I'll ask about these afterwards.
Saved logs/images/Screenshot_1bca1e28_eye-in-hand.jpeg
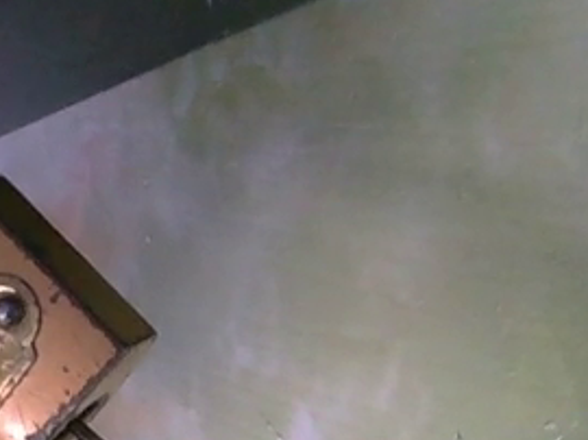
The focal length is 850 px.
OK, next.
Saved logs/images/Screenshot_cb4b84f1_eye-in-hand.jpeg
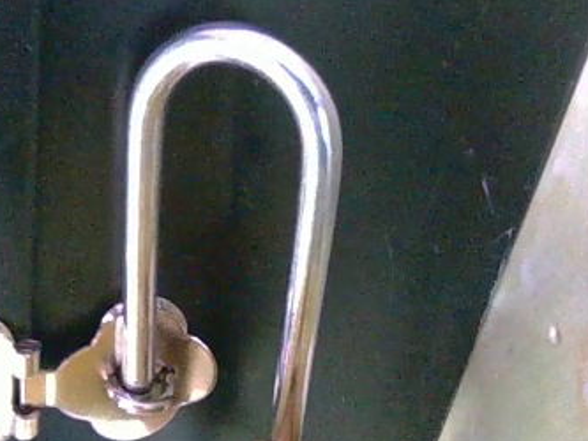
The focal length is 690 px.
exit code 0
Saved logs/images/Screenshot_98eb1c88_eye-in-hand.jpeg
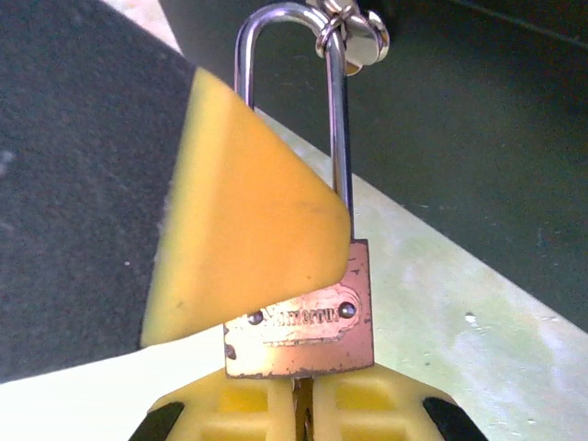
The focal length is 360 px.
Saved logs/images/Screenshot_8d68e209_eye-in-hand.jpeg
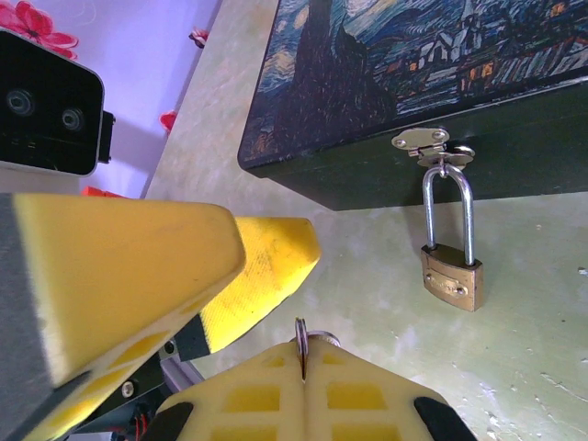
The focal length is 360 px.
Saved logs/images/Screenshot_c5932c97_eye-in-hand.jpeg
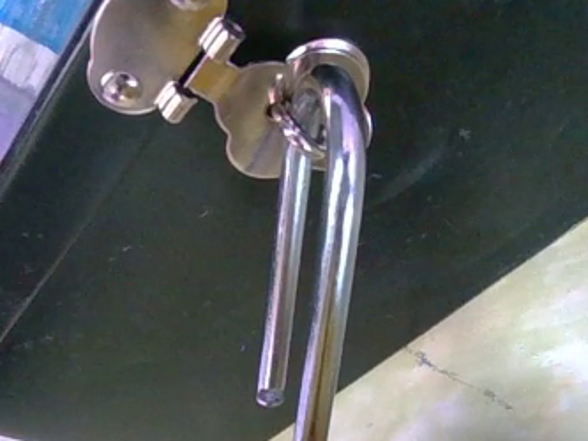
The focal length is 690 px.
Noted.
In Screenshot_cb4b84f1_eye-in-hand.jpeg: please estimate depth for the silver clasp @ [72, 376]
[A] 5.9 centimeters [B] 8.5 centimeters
B

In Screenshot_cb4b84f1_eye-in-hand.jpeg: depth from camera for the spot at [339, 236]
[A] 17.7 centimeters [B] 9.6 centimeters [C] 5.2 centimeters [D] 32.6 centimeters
B

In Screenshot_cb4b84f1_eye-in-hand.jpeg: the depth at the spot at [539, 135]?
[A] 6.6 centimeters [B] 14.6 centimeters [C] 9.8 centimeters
C

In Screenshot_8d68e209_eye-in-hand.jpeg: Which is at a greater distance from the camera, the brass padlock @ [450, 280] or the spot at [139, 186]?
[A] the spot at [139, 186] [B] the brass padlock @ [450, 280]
A

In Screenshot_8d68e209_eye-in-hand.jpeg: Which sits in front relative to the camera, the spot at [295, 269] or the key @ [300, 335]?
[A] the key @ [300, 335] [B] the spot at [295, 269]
A

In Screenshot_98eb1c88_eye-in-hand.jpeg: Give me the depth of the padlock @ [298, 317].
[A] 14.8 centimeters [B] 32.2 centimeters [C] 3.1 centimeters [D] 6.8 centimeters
D

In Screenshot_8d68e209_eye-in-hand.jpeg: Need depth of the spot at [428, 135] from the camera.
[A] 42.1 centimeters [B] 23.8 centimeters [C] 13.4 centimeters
C

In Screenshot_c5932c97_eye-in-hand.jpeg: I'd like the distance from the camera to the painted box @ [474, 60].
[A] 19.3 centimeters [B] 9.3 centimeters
B

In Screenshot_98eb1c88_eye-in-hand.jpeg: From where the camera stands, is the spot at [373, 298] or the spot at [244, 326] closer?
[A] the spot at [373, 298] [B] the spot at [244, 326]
B

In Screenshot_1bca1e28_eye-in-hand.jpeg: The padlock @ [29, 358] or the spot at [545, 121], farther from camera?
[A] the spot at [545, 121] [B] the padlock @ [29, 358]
A

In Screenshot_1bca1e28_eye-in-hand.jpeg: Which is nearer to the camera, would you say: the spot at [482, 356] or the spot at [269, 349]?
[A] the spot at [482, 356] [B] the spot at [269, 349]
A

